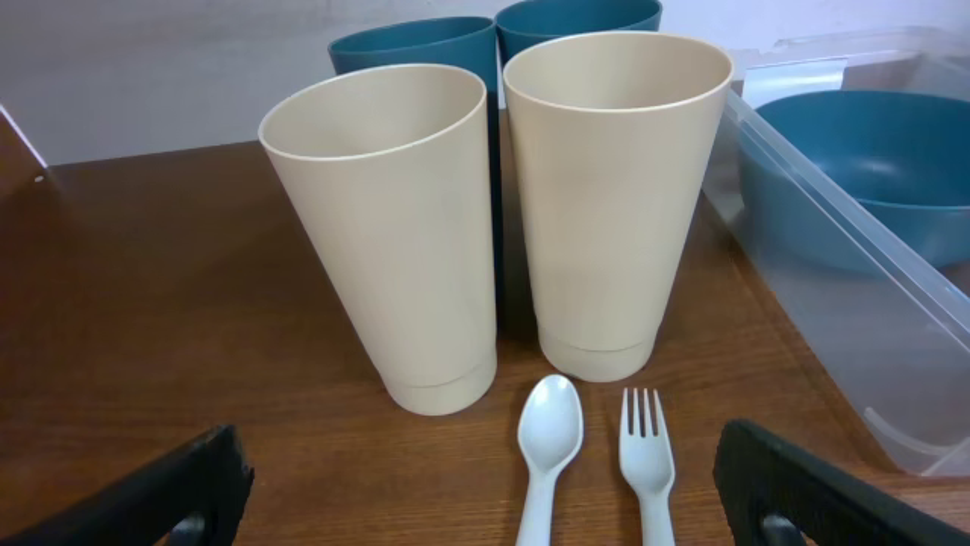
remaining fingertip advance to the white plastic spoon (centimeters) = 12.6
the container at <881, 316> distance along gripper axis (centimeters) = 10.3
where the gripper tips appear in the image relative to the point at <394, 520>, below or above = above
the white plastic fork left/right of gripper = right
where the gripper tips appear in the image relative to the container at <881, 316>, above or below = below
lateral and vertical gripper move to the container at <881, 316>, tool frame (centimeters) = 16.4 to the right and 3.2 down
